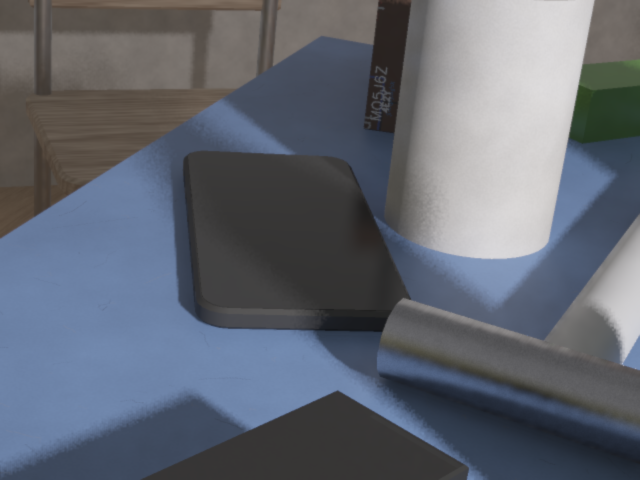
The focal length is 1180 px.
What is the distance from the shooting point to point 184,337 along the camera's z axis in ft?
1.297

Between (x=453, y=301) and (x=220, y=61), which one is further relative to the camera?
(x=220, y=61)

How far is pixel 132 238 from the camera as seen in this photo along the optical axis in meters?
0.465

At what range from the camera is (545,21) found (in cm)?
44.3

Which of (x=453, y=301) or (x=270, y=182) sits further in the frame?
(x=270, y=182)

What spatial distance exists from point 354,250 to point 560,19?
4.61 inches

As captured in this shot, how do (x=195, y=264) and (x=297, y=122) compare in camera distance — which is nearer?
(x=195, y=264)

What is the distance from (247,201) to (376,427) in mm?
220

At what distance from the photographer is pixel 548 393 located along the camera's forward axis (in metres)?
0.348

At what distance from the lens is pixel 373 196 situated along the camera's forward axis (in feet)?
1.745

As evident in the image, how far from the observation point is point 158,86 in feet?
9.126

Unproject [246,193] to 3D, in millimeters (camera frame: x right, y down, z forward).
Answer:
(-31, -20, 498)

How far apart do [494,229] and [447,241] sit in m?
0.020

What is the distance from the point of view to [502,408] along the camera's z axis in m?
0.357

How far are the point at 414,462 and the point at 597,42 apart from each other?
3.039m

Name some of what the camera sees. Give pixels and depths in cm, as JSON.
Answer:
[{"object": "mug", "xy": [484, 123], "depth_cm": 45.7}]

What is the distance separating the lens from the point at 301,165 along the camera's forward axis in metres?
0.536

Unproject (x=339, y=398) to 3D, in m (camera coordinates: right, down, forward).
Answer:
(0.005, 0.039, 0.294)
